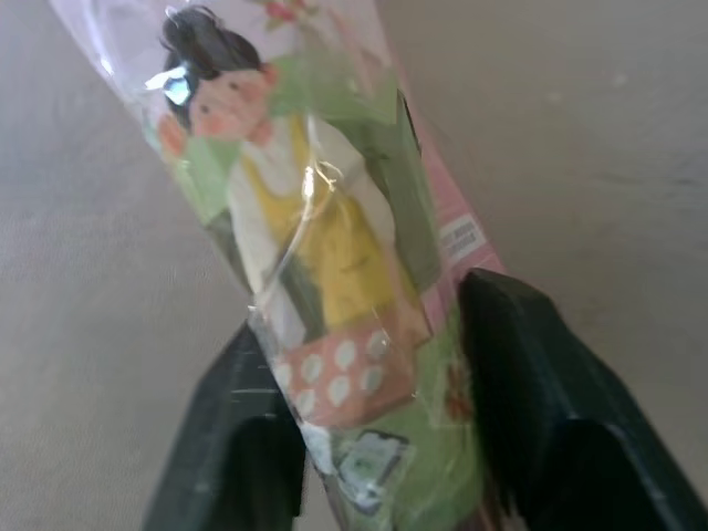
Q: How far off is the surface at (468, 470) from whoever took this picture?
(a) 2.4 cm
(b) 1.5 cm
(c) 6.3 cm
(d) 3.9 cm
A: (c) 6.3 cm
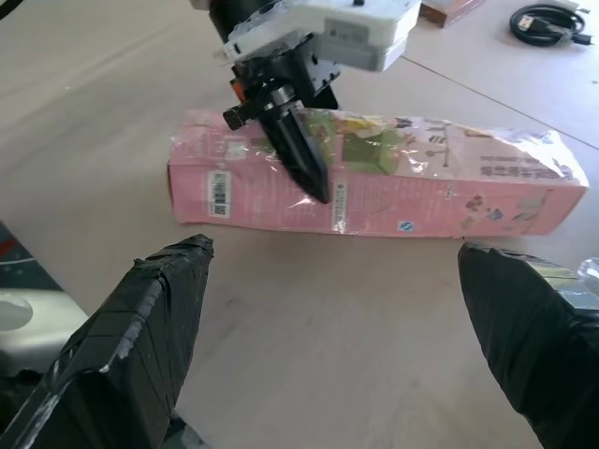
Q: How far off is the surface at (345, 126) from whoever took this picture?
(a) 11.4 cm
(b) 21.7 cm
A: (b) 21.7 cm
